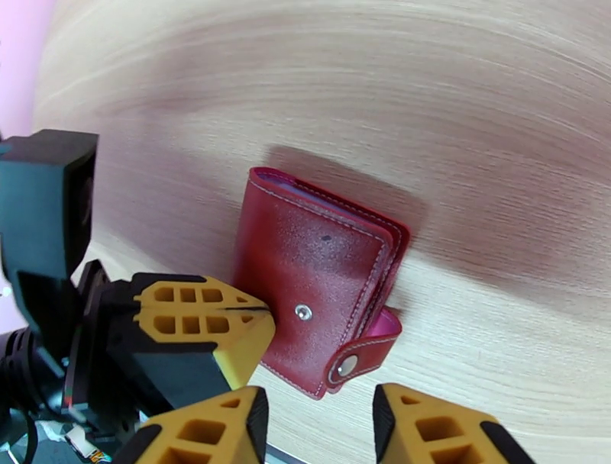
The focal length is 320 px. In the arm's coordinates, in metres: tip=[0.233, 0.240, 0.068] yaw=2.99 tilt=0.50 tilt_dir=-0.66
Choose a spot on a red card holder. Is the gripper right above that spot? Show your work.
Red card holder: at (317, 255)
Going straight down, the gripper lands at: (364, 343)
Gap right in the image ~ -0.025 m
Gap up in the image ~ 0.032 m
Image right, in the arm's axes = (cos(yaw), sin(yaw)) = (cos(2.99), sin(2.99)) = (-0.989, 0.151)
Image up, in the arm's axes = (-sin(yaw), cos(yaw)) = (-0.151, -0.989)
Move = gap right * image right + gap up * image up = -0.025 * (-0.989, 0.151) + 0.032 * (-0.151, -0.989) = (0.020, -0.035) m
Target = tip + move = (0.233, 0.240) + (0.020, -0.035) = (0.253, 0.205) m
Length of the move = sqrt(0.020**2 + (-0.035)**2) = 0.040 m
Lined up (within 0.02 m)? 0.040 >= 0.02, so no
